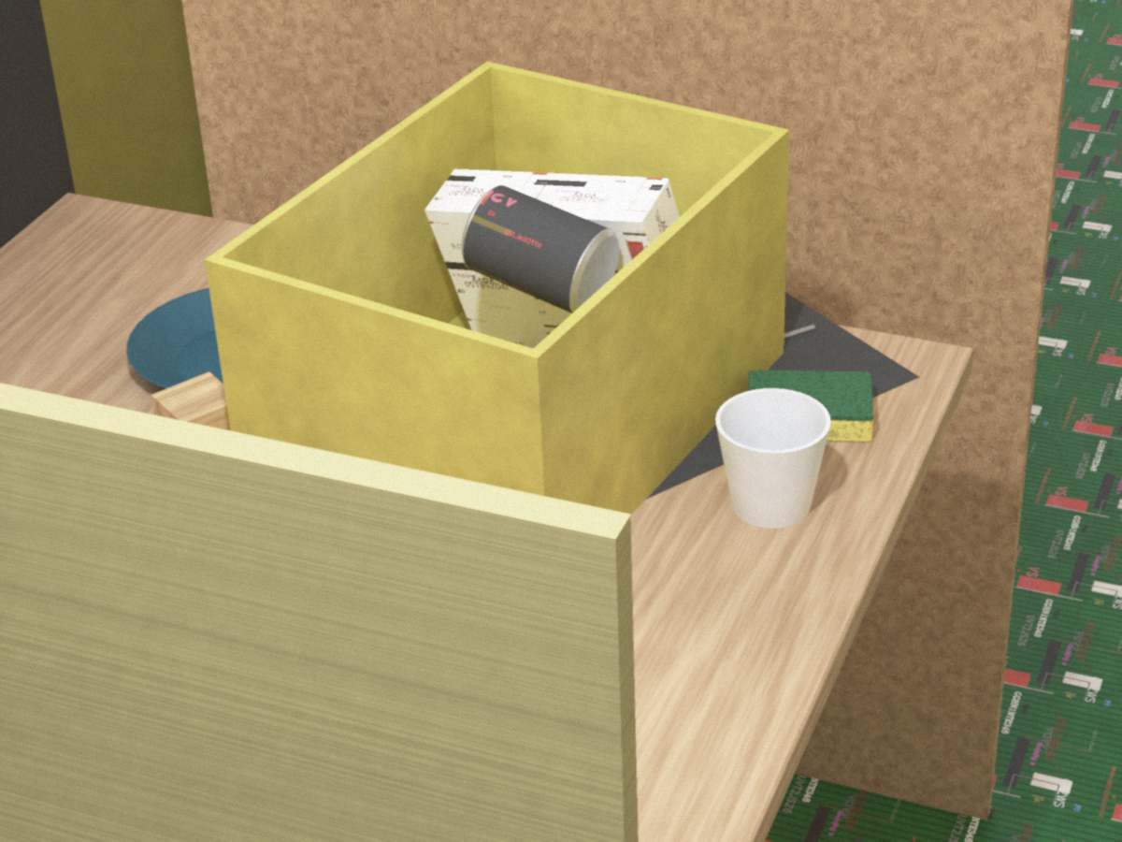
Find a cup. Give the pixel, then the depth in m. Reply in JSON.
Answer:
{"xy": [769, 473], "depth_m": 1.671}

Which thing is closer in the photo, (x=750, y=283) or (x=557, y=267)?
(x=557, y=267)

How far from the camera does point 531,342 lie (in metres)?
1.896

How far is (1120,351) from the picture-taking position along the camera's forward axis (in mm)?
3464

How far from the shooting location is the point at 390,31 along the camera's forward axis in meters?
2.324

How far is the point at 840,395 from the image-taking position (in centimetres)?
181.5

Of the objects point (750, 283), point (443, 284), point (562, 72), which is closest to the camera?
point (750, 283)

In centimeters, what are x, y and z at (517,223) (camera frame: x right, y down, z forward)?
(-3.5, -15.7, 171.8)

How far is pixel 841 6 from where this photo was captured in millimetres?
2109

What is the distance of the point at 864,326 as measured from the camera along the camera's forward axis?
2.298m

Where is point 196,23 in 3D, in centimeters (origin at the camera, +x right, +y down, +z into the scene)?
(-40.8, -44.4, 241.6)

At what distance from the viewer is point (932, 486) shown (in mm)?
2377

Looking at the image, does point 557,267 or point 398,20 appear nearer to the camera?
point 557,267

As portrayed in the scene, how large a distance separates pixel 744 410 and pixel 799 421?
4.5 centimetres

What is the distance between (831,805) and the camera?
2642 mm

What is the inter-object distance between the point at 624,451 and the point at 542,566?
2.222 feet

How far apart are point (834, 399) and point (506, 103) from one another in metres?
0.406

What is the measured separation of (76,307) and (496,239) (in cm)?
51.5
